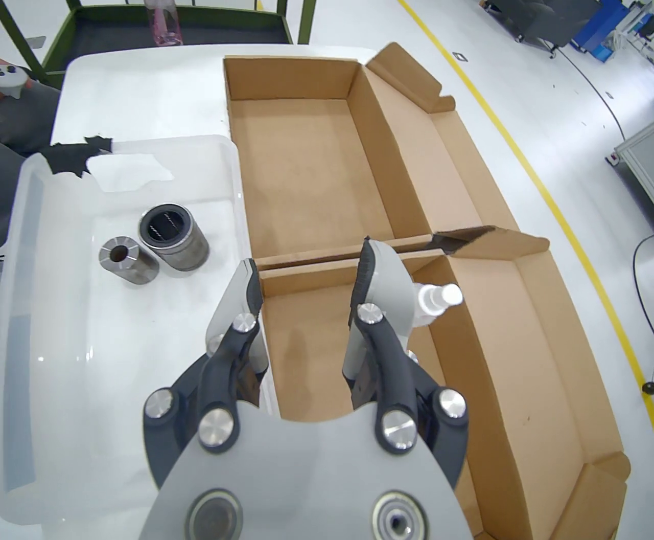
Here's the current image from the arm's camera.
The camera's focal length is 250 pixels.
[INFO] nearer the camera, the spot at pixel 407,154 or the spot at pixel 288,47: the spot at pixel 407,154
[INFO] the spot at pixel 313,210 depth beyond the black scrap at 71,155: 12.9 cm
[INFO] nearest pick (the white spray bottle at 437,302, the smaller steel bushing at 127,259): the white spray bottle
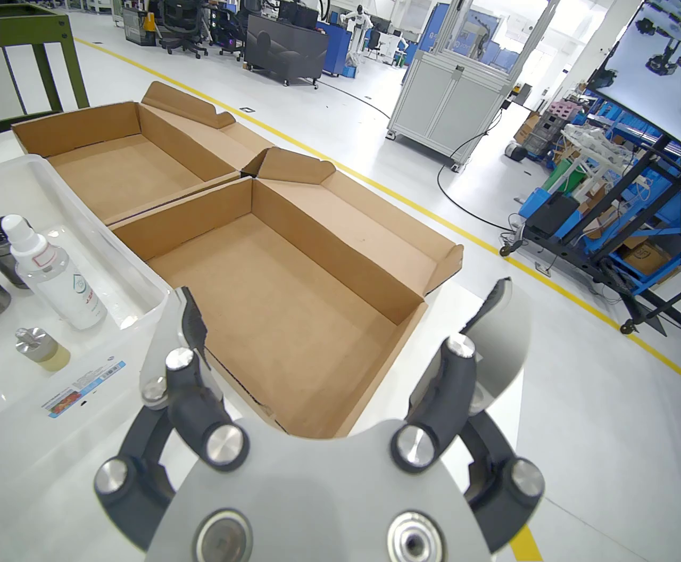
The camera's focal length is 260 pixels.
[INFO] nearer the camera, the spot at pixel 522,217 or the spot at pixel 495,463: the spot at pixel 495,463
[INFO] the spot at pixel 204,76 depth beyond the spot at pixel 300,431: 249.0 cm
[INFO] nearest pick (the spot at pixel 406,181, the spot at pixel 94,41): the spot at pixel 406,181
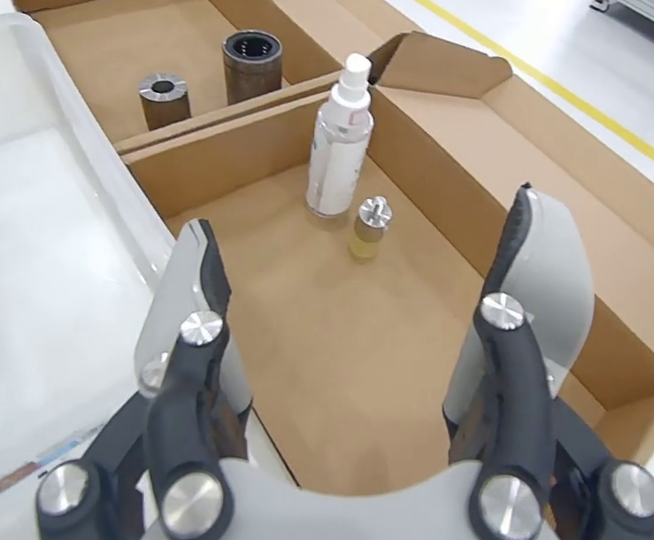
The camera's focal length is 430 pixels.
[INFO] nearer the camera, the spot at pixel 624,527 or the steel collar at 165,97: the spot at pixel 624,527
[INFO] the spot at pixel 591,223 depth beyond the spot at pixel 127,202: 12.5 cm
[INFO] nearest pick (the spot at pixel 653,242, the spot at pixel 385,284): the spot at pixel 385,284
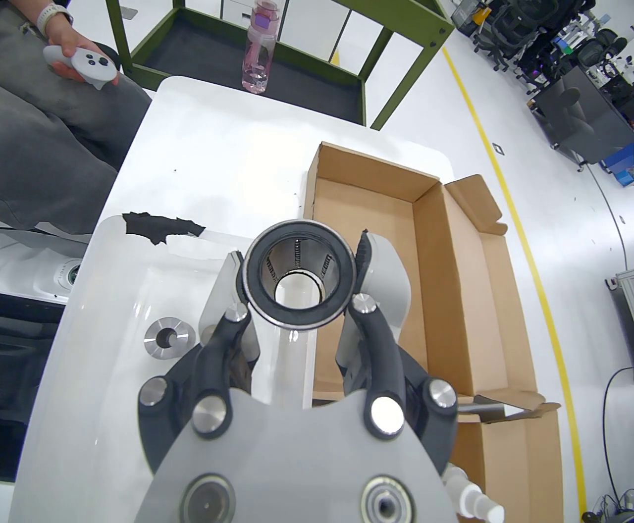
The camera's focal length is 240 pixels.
[INFO] nearer the camera, the steel bushing at 168,338 or the spot at pixel 130,16: the steel bushing at 168,338
[INFO] the spot at pixel 371,26 depth beyond the spot at pixel 176,354: 195.0 cm
[INFO] nearest pick (the spot at pixel 287,101, the spot at pixel 467,194): the spot at pixel 467,194
